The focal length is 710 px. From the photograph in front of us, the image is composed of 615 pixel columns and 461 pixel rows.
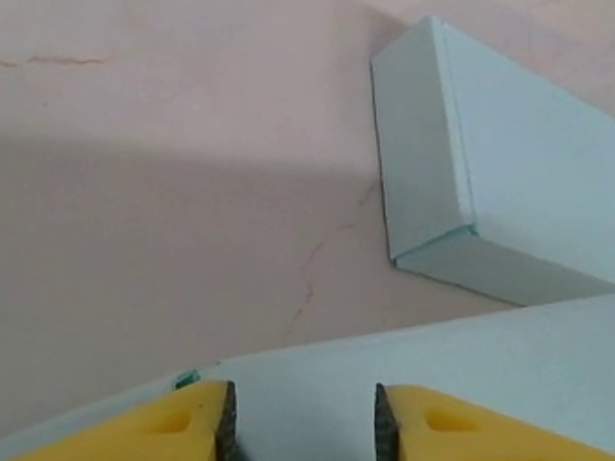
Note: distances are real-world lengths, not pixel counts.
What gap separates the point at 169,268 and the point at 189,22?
0.099 m

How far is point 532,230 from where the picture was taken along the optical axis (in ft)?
0.955

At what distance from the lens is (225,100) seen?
26.3cm

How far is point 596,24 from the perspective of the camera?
53.6 cm

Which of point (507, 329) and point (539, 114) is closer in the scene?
point (507, 329)

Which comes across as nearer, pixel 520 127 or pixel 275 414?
pixel 275 414

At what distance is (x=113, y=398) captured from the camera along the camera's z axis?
0.604 ft

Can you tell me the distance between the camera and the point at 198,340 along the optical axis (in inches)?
8.79

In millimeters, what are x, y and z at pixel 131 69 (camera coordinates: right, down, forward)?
(-61, -55, 240)

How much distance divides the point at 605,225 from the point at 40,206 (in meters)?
0.251

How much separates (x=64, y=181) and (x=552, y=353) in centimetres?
14.2

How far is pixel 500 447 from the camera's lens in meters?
0.075

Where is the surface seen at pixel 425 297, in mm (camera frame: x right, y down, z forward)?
(49, 27, 299)

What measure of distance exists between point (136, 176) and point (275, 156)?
61mm

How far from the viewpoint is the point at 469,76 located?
0.988 feet

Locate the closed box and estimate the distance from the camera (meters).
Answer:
(516, 169), 0.299 meters

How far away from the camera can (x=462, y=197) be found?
26.6 centimetres

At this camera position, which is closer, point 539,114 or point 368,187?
point 368,187
